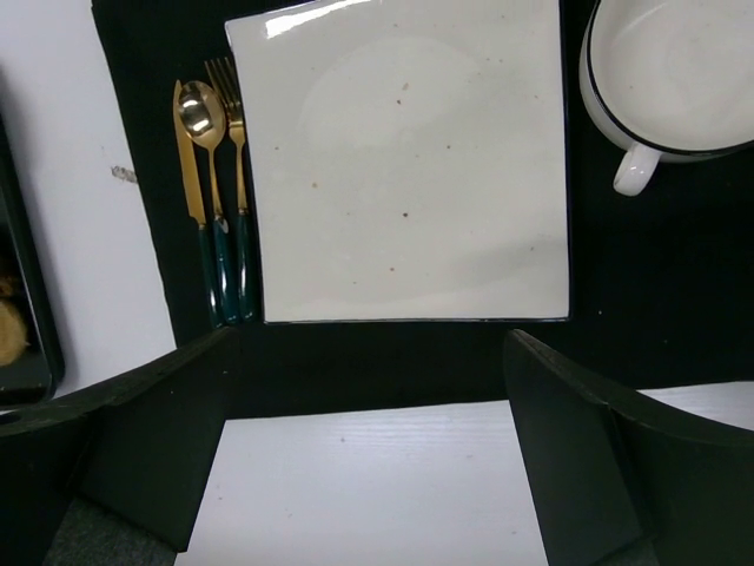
Question: Would a 40 cm advance of the TCP along its approach vector fall short of the plate near (407, 120)?
Answer: No

Question: How much left-right adjustment before the fingers are lined up with the plate near (407, 120)? (Unit: centimeters) Positive means left.
Answer: -1.7

